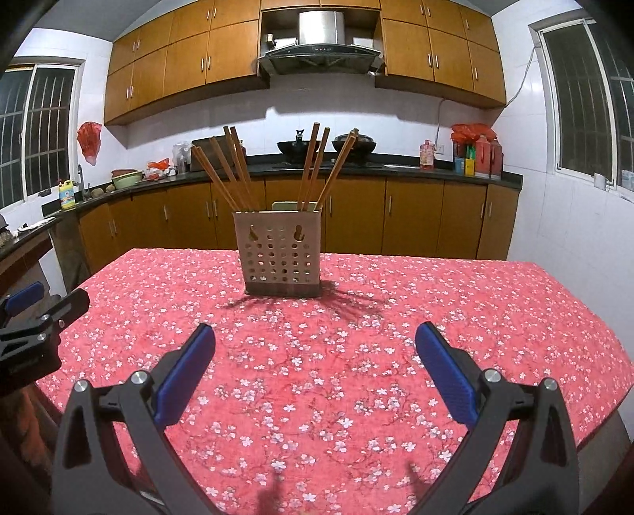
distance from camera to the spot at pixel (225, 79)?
132.9 cm
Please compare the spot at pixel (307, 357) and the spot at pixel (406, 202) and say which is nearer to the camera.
The spot at pixel (307, 357)
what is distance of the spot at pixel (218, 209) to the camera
152.7 cm
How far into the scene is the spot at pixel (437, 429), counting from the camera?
17.2 cm
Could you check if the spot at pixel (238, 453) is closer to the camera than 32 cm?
Yep
